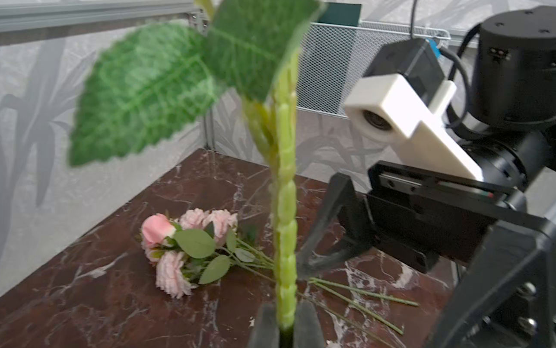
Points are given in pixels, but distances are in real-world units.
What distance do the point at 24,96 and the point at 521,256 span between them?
0.654m

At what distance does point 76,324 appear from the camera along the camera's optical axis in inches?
18.48

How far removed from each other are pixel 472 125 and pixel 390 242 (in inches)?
4.26

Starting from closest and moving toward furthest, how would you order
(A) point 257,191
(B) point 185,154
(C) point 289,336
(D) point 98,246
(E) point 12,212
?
(C) point 289,336 → (E) point 12,212 → (D) point 98,246 → (A) point 257,191 → (B) point 185,154

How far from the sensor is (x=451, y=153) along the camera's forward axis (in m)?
0.161

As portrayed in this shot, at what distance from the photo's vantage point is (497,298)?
12.5cm

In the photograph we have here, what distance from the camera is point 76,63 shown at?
1.785 ft

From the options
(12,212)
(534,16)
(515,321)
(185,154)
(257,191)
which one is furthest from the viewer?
(185,154)

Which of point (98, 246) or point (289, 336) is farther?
point (98, 246)

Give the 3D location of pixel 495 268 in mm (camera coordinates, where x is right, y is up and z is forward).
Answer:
(97, -39, 128)

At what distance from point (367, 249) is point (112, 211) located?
0.633 metres

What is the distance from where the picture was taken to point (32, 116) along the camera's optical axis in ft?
1.649

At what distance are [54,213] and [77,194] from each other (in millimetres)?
50

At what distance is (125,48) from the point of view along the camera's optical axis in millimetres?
61

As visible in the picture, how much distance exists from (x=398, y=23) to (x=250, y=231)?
52.5 centimetres

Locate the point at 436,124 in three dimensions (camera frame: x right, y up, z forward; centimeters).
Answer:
(8.6, 2.5, 15.1)

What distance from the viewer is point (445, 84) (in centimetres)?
15.3

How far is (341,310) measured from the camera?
497 millimetres

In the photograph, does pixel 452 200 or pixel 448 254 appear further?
pixel 448 254

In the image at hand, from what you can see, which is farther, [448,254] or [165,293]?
[165,293]

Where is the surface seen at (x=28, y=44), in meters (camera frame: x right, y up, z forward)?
(-0.401, 0.197, 0.469)

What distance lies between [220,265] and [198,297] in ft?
0.211

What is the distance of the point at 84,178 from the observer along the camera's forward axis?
2.017ft
